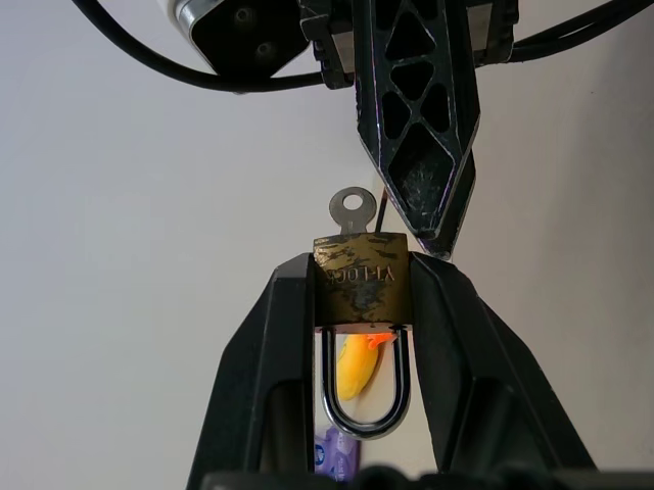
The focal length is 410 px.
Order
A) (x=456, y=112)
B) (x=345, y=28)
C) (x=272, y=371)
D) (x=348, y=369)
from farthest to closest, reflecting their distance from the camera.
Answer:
(x=348, y=369), (x=345, y=28), (x=456, y=112), (x=272, y=371)

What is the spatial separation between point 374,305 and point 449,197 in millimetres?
29

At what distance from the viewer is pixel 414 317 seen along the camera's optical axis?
9.1 cm

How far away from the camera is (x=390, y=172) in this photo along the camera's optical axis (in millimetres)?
92

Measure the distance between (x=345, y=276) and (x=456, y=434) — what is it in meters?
0.04

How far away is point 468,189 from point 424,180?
0.01 m

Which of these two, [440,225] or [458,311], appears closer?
[458,311]

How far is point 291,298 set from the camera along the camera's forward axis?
76 millimetres

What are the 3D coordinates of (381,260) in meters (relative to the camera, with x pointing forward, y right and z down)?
(0.093, 0.013, 0.004)

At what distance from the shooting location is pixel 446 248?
0.10m

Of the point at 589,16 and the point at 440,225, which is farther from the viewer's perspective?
the point at 589,16

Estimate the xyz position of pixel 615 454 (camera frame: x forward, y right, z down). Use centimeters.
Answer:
(15.2, 11.1, 8.1)

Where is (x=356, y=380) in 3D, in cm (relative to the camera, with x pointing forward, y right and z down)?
(48.8, 3.6, 16.5)

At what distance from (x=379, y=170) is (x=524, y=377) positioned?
0.05 metres

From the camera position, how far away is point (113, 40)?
0.13 m

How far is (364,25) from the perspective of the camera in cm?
9.1

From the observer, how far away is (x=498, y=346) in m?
0.07

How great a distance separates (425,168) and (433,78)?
0.02 metres

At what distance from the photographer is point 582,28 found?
0.14 m

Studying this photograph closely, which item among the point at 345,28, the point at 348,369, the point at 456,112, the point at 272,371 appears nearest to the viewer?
the point at 272,371

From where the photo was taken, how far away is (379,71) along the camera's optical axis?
88 millimetres

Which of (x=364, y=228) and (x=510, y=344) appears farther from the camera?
(x=364, y=228)
